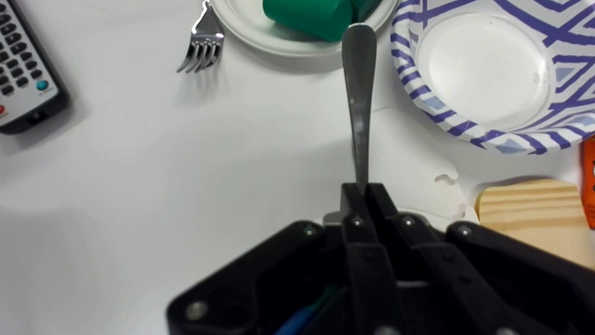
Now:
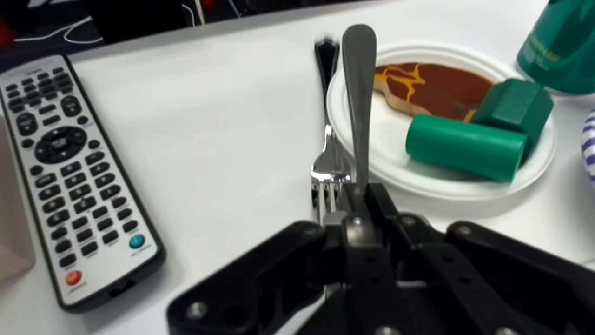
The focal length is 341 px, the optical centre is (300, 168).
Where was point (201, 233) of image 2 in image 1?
[100, 83]
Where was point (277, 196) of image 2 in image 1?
[161, 54]
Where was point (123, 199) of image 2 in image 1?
[29, 53]
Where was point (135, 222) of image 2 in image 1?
[39, 71]
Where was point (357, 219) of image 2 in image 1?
on the gripper
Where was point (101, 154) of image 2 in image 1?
[8, 17]
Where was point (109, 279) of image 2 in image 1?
[24, 111]
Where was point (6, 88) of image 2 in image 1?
out of view
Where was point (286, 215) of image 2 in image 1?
[166, 70]
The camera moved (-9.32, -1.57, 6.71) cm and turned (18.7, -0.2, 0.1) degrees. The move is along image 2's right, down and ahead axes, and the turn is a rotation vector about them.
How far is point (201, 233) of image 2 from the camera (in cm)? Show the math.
In image 1: (100, 83)
Lens distortion: small
Corrected for the turn = (100, 83) rotated by (-18.7, 0.2, -0.1) degrees = (107, 196)
Disparity in x = 107 − 201 = -94 px
Pixels from centre = 107 − 300 = -193 px
Depth = (focal length × move right − pixels from centre × move ahead) / disparity = (341 × (-9.32) − (-193) × 6.71) / (-94) = (-3178.12 − (-1295.03)) / (-94) = -1883.09 / (-94) = 20.0 cm
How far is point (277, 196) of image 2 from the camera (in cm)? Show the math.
In image 1: (161, 54)
Lens distortion: small
Corrected for the turn = (161, 54) rotated by (-18.7, 0.2, -0.1) degrees = (169, 170)
Disparity in x = 169 − 277 = -108 px
Pixels from centre = 169 − 300 = -131 px
Depth = (focal length × move right − pixels from centre × move ahead) / disparity = (341 × (-9.32) − (-131) × 6.71) / (-108) = (-3178.12 − (-879.01)) / (-108) = -2299.11 / (-108) = 21.3 cm
